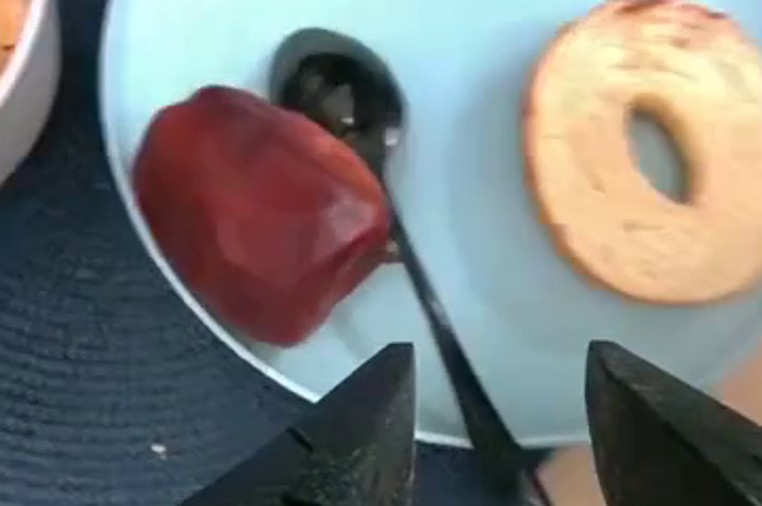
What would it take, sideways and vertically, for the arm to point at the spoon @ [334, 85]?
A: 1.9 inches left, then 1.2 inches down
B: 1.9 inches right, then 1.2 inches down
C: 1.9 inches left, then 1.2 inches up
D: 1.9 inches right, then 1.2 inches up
C
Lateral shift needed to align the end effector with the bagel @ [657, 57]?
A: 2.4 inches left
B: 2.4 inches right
B
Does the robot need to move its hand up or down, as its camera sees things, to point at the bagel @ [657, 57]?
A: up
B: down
A
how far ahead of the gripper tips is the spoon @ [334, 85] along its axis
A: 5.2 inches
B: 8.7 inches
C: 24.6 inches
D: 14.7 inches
A
